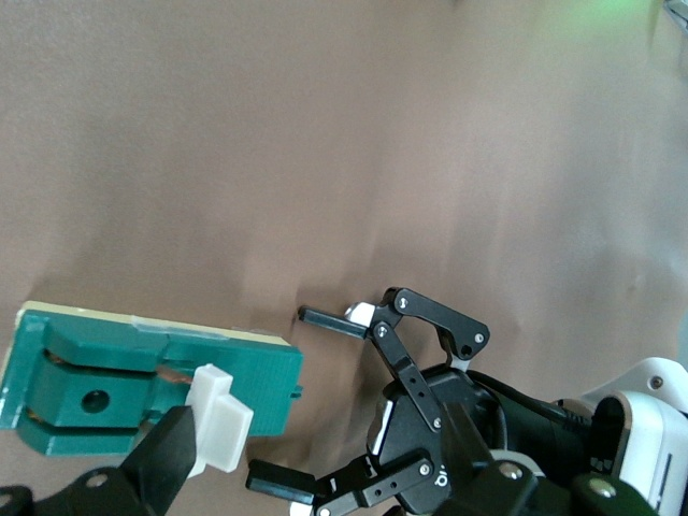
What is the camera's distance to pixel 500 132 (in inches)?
12.16

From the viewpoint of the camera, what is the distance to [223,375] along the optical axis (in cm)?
15.2

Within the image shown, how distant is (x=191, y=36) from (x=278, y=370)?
0.162m

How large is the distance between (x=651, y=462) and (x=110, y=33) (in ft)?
0.976

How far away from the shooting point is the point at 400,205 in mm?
268

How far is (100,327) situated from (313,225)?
117 mm

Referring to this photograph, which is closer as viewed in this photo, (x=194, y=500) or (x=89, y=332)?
(x=89, y=332)

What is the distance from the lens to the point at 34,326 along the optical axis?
0.151 metres

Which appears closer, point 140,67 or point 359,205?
point 140,67

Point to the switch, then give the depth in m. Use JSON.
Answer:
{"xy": [141, 367], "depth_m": 0.154}

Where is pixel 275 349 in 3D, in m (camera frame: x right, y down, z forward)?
(-0.034, 0.044, 0.203)

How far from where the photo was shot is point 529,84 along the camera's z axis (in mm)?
320

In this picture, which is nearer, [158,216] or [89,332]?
[89,332]

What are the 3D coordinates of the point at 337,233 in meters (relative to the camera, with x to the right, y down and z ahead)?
(-0.006, -0.015, 0.245)

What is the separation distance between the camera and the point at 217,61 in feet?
0.646

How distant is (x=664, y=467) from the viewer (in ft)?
0.596

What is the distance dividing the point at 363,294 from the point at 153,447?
0.160 meters

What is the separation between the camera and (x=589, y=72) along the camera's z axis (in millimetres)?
361
